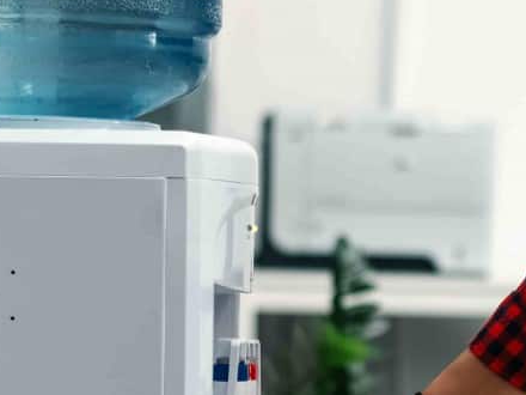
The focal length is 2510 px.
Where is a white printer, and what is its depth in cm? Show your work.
Pixel: (377, 190)
Edges: (264, 180), (491, 200)
Size in pixels = sqrt((491 - 264)**2 + (200 - 180)**2) = 228 px
Physical size ~ 34.5 cm
Depth = focal length * physical size / size in pixels = 2510 * 34.5 / 228 = 379.8 cm
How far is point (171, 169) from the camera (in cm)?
195.9
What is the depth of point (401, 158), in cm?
379.4
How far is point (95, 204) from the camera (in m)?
1.961
